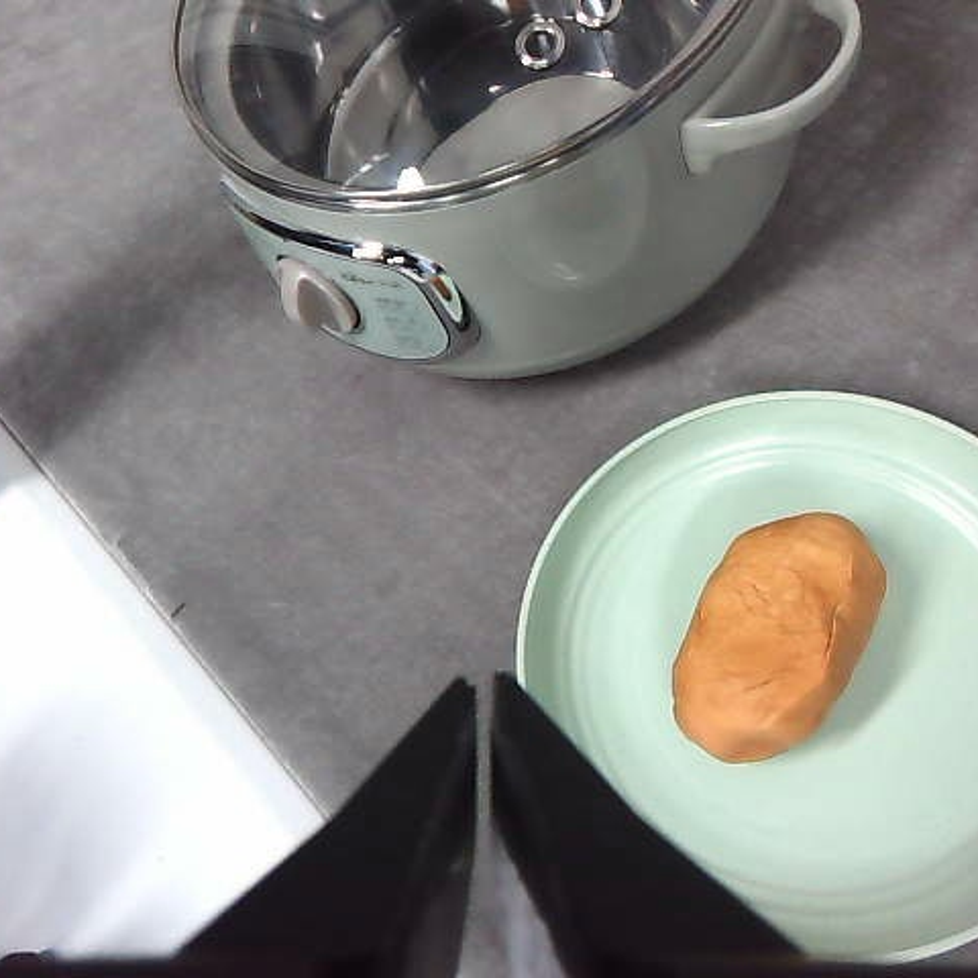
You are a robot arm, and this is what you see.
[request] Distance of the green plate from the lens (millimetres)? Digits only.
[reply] 308
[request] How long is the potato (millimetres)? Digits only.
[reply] 91
